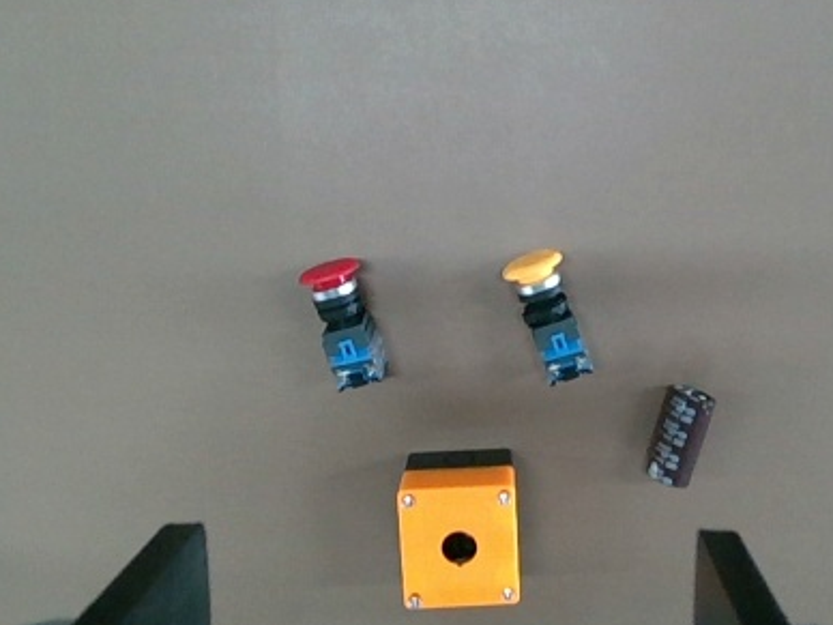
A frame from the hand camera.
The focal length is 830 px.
- Is it false or true that the yellow-capped button located at <524, 271> lies on the side of the red-capped button located at <329, 275> opposite the right?
- False.
- If the image were flipped top-to-bottom, would the red-capped button located at <329, 275> lie to the right or left of the yellow-capped button located at <524, 271>?
- Left.
